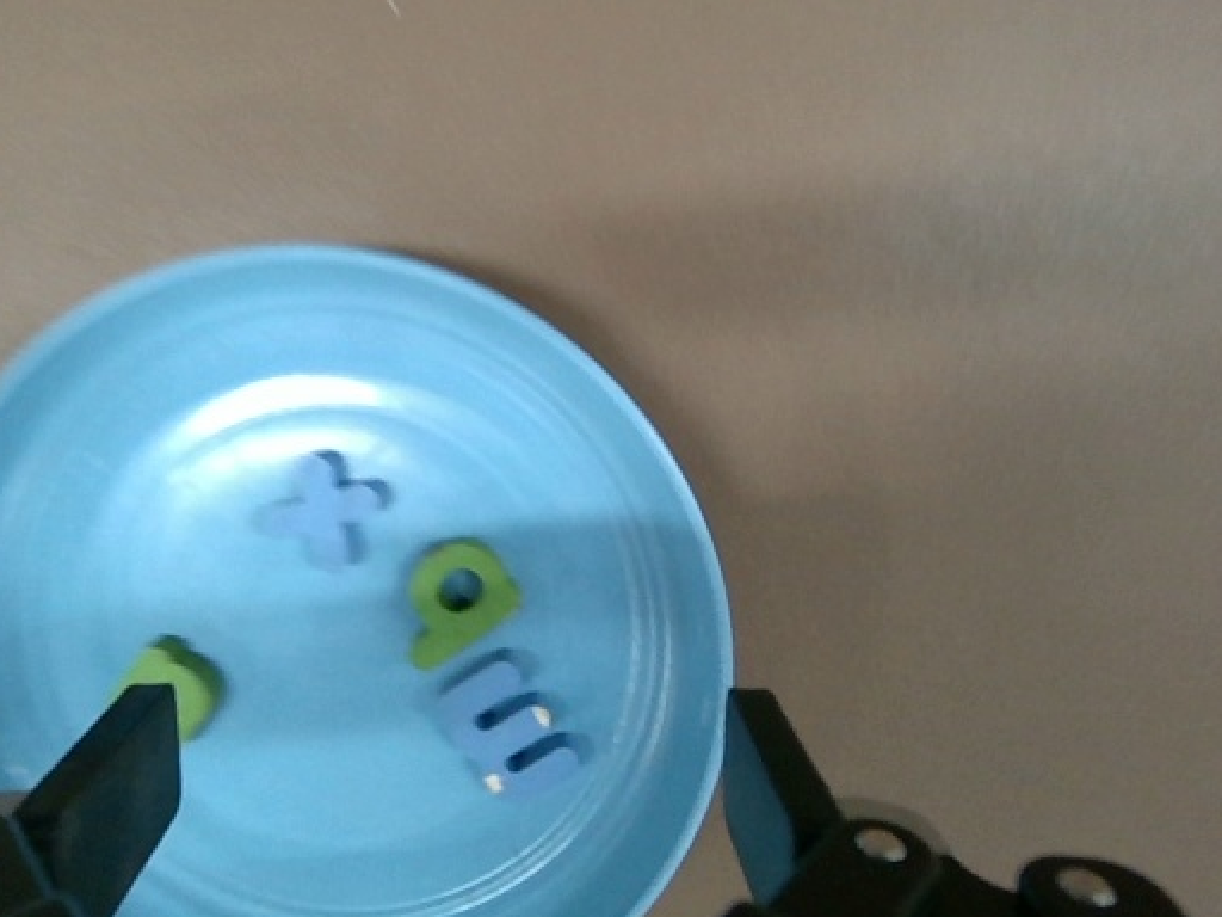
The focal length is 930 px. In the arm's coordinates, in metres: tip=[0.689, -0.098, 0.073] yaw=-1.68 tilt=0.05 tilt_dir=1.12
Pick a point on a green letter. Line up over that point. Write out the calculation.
Green letter: at (457, 600)
Going straight down, the gripper lands at: (479, 623)
Error right in the image ≈ -0.006 m
Error up in the image ≈ 0.003 m
Image right, in the arm's axes = (cos(yaw), sin(yaw)) = (cos(-1.68), sin(-1.68)) = (-0.109, -0.994)
Image up, in the arm's axes = (-sin(yaw), cos(yaw)) = (0.994, -0.109)
Move = error right * image right + error up * image up = -0.006 * (-0.109, -0.994) + 0.003 * (0.994, -0.109) = (0.004, 0.006) m
Goal = tip + move = (0.689, -0.098) + (0.004, 0.006) = (0.693, -0.092) m
Distance to move = sqrt(0.004^2 + 0.006^2) = 0.007 m
Lined up before moving (within 0.02 m)? 0.007 < 0.02, so yes
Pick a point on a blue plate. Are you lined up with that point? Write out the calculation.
Blue plate: at (3, 500)
Going straight down, the gripper lands at: (479, 623)
Error right in the image ≈ -0.118 m
Error up in the image ≈ 0.032 m
Image right, in the arm's axes = (cos(yaw), sin(yaw)) = (cos(-1.68), sin(-1.68)) = (-0.109, -0.994)
Image up, in the arm's axes = (-sin(yaw), cos(yaw)) = (0.994, -0.109)
Move = error right * image right + error up * image up = -0.118 * (-0.109, -0.994) + 0.032 * (0.994, -0.109) = (0.045, 0.114) m
Goal = tip + move = (0.689, -0.098) + (0.045, 0.114) = (0.734, 0.016) m
Distance to move = sqrt(0.045^2 + 0.114^2) = 0.123 m
Lined up (within 0.02 m)? 0.123 >= 0.02, so no
